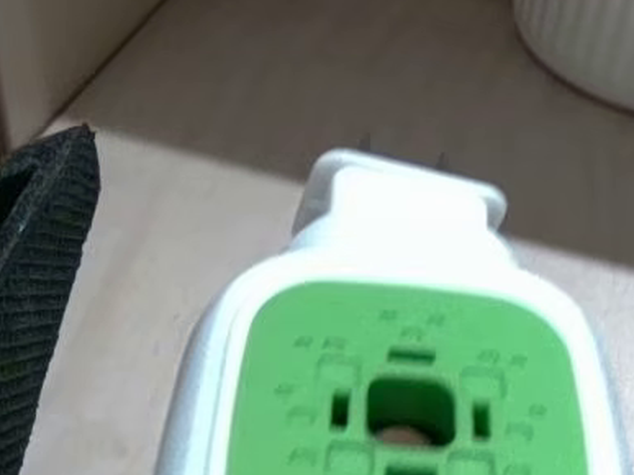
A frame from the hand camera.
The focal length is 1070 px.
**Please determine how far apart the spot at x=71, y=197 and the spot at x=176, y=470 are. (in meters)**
It comes to 0.03 meters.

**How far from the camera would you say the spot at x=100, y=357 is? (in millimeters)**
217 millimeters or so.

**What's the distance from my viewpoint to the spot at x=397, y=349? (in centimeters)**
It's about 11 centimeters away.

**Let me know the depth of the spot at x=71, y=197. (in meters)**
Somewhere near 0.12 meters.

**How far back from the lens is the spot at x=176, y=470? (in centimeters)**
That's 10 centimeters.

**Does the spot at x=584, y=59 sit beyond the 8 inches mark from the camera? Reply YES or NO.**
YES

